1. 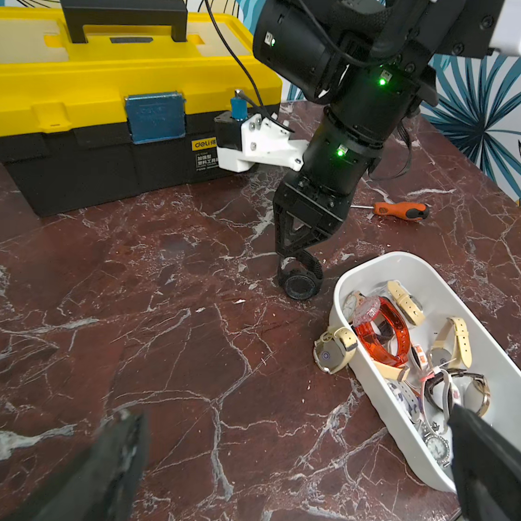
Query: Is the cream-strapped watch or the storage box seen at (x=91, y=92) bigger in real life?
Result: the storage box
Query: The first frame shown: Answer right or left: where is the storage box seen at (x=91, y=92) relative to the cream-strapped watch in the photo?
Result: left
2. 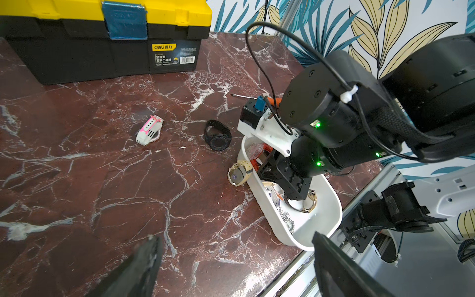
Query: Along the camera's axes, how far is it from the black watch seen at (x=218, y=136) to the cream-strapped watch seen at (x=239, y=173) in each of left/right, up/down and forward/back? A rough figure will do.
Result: right: 4 cm, down: 7 cm and back: 3 cm
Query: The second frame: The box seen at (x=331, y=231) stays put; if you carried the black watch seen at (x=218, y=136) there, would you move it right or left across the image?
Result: right
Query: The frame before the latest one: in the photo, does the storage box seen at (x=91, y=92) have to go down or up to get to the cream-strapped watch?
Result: down
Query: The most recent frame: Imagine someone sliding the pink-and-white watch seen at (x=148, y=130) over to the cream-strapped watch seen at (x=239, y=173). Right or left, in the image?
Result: right
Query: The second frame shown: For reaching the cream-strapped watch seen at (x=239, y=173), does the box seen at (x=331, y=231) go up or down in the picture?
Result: up
